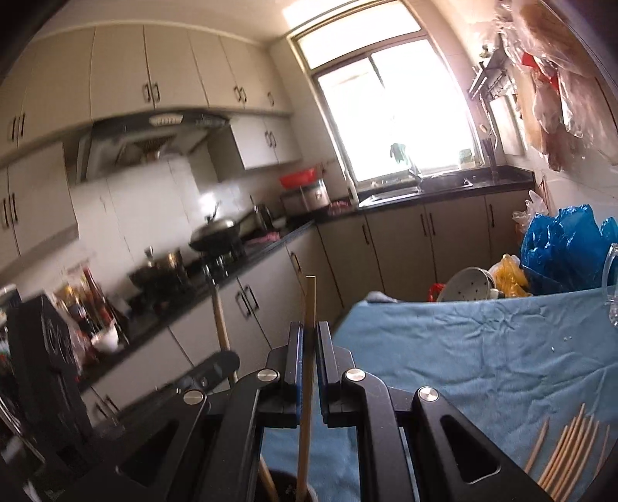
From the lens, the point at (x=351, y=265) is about 1.59 meters away.
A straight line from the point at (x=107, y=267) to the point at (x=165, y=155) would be 0.79 meters long.
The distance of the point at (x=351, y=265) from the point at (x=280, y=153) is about 1.04 meters.
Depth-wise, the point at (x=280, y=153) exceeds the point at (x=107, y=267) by 0.80 meters.
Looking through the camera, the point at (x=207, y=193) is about 1.52 meters away.
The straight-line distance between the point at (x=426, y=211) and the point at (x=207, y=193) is 1.43 meters.
